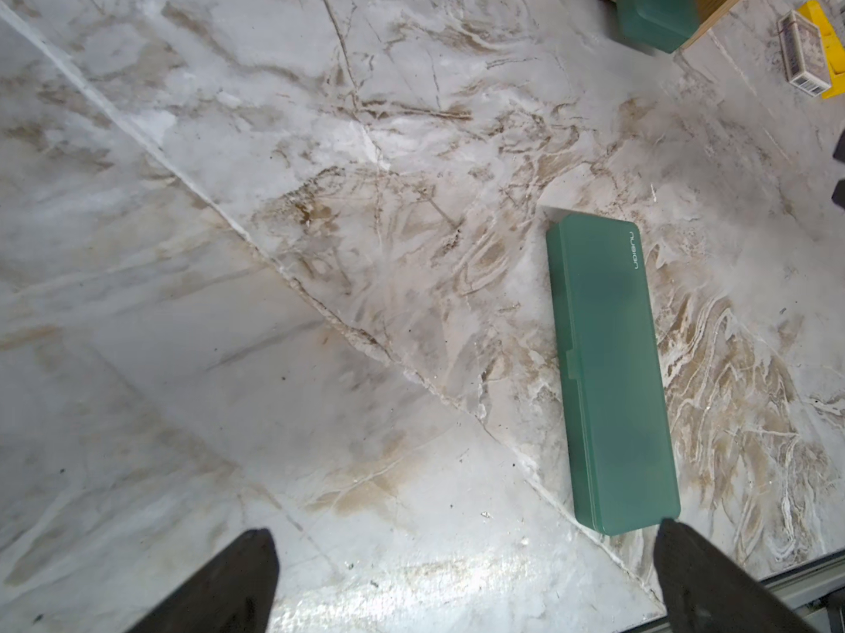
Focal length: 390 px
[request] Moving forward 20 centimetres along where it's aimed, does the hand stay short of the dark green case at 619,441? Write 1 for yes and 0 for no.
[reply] 0
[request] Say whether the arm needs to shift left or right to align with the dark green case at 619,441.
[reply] Right.
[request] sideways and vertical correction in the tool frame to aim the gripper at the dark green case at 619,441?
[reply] 9.6 centimetres to the right and 8.6 centimetres down.
